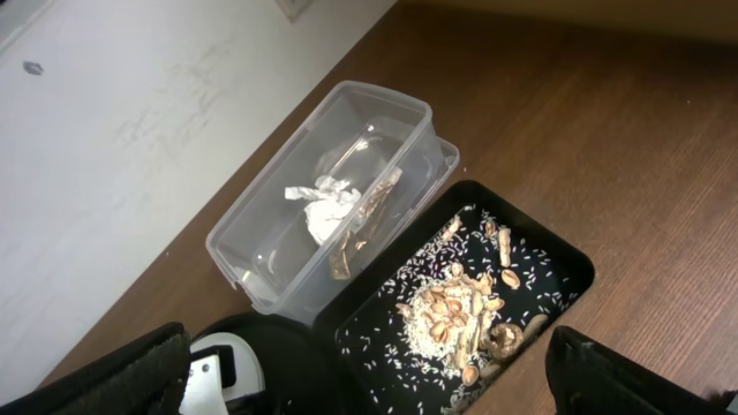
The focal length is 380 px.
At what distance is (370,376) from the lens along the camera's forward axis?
1.393 feet

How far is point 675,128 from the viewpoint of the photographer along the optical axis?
42.0 centimetres

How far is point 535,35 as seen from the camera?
58.9 centimetres

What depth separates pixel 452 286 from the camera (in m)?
0.435

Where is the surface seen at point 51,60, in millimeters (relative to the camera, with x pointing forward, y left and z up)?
(512, 434, 202)

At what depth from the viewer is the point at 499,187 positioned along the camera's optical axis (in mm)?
480

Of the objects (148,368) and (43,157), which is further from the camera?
(43,157)

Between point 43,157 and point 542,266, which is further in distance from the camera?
point 43,157

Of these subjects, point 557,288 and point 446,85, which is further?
point 446,85

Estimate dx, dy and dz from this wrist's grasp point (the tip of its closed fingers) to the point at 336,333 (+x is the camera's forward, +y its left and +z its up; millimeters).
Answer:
(376, 37, -125)

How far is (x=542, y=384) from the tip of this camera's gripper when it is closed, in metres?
0.331

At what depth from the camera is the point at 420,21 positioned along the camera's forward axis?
74.6 centimetres

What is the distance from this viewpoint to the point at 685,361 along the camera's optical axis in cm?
31.6

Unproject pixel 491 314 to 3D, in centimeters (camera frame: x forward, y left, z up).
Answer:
(39.9, -13.5, -11.5)

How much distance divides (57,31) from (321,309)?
51.7cm

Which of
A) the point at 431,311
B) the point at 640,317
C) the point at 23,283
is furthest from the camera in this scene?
the point at 23,283

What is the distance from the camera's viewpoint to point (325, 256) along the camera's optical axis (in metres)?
0.436

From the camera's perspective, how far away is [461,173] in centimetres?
51.6

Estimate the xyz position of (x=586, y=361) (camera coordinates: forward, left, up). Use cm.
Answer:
(7.8, -4.6, -3.2)

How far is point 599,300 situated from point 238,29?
66.0 cm

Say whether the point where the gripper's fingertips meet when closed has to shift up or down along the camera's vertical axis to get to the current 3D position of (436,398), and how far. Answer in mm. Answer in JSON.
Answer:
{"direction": "down", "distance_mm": 162}

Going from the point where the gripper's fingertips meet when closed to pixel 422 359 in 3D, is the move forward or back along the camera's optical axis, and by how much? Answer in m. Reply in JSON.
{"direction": "forward", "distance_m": 0.313}

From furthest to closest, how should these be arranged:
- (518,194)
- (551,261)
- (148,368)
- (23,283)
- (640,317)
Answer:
(23,283) → (518,194) → (551,261) → (640,317) → (148,368)

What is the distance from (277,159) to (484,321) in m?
0.355

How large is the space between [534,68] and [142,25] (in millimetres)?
590

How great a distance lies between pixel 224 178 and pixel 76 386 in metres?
0.733

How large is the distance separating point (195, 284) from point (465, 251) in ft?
1.526
